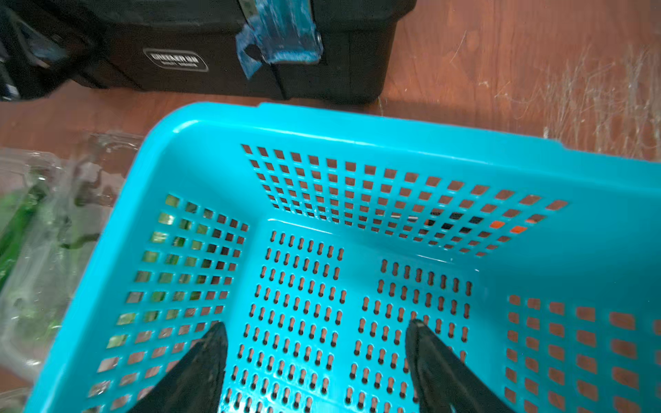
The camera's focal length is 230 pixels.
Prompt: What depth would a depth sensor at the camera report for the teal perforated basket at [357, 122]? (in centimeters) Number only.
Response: 11

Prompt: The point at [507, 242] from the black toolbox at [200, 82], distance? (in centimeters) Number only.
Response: 30

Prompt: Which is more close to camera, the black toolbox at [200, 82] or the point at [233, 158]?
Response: point at [233, 158]

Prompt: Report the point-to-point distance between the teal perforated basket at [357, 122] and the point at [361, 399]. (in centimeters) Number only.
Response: 18

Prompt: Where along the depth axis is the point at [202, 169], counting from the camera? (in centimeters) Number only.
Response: 14

